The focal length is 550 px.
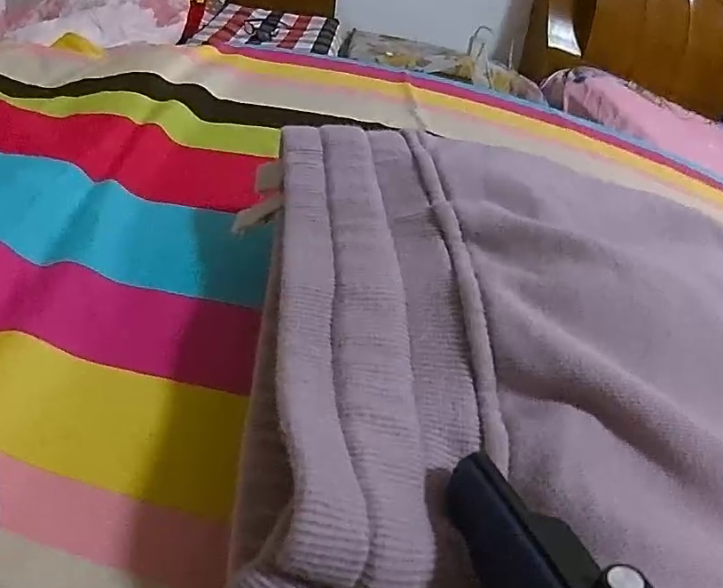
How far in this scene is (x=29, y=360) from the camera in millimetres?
163

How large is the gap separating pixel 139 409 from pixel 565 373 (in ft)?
0.423

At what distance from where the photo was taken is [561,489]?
111 millimetres

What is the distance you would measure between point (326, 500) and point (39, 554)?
0.087 meters

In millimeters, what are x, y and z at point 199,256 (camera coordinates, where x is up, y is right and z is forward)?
(17, -70, 230)

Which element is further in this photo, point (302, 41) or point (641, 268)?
point (302, 41)

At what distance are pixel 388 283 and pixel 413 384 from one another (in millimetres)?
36

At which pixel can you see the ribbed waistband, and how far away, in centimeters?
(357, 358), 13.0 centimeters

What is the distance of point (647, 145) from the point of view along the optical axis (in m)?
0.567

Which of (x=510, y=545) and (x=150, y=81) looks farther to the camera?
(x=150, y=81)

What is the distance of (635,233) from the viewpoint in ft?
0.691

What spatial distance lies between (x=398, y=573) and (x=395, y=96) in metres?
0.427

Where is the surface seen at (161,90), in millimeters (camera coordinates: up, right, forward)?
(148, -136, 352)

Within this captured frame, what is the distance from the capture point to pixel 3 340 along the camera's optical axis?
165 millimetres

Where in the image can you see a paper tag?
(263, 209)

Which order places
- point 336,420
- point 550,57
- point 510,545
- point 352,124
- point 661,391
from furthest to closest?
1. point 550,57
2. point 352,124
3. point 661,391
4. point 336,420
5. point 510,545

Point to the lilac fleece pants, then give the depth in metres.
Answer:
(622, 358), 0.145 metres

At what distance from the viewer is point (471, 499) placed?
0.338ft

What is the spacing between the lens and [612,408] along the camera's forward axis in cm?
13.2

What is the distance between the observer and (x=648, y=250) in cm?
19.9
